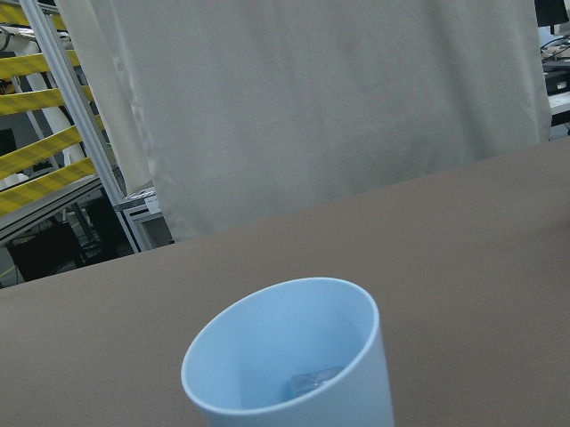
cup in view: yes
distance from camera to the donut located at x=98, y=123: not visible
